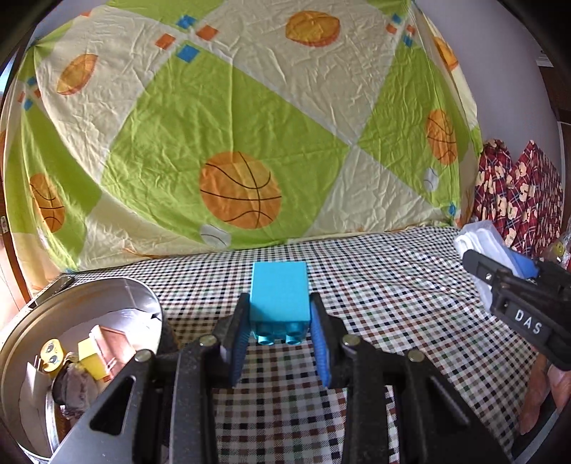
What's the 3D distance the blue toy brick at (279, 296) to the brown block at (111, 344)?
roughly 0.150 meters
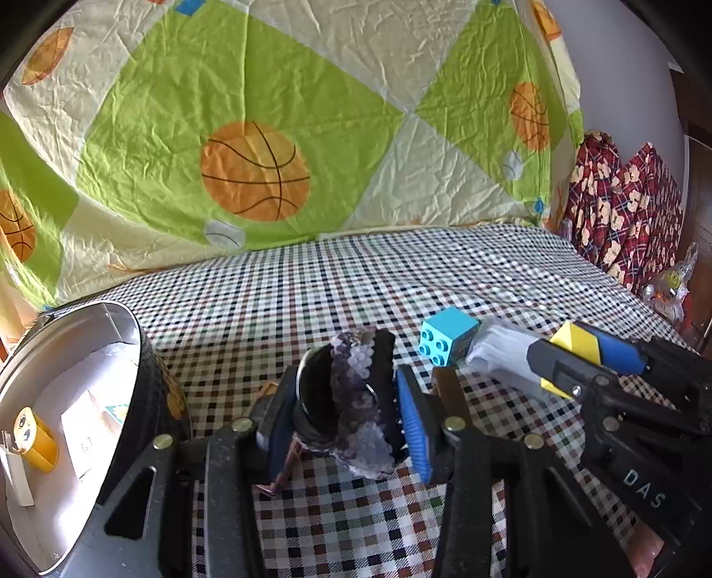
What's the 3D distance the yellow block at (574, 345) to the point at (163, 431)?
roughly 0.225 meters
